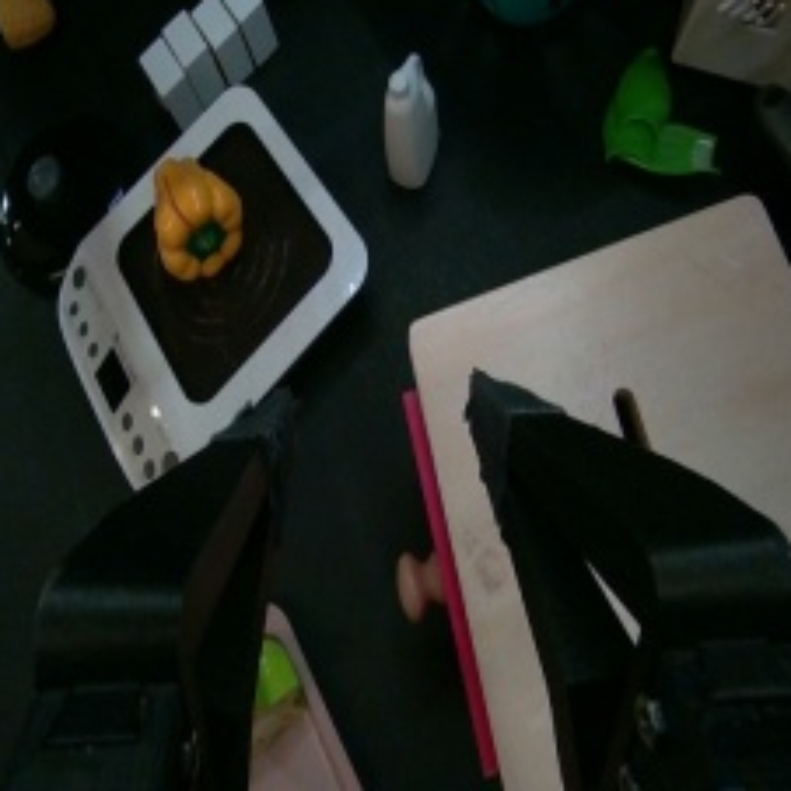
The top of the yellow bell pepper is 7.4 centimeters above the table.
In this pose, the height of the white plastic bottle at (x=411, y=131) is 6.6 centimeters.
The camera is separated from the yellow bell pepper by 31.3 centimeters.
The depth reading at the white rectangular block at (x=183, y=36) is 40.1 centimeters.
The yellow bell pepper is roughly 4.8 centimeters across.
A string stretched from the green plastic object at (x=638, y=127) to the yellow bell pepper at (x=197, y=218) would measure 27.3 centimeters.
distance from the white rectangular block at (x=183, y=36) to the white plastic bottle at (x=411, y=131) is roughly 18.8 centimeters
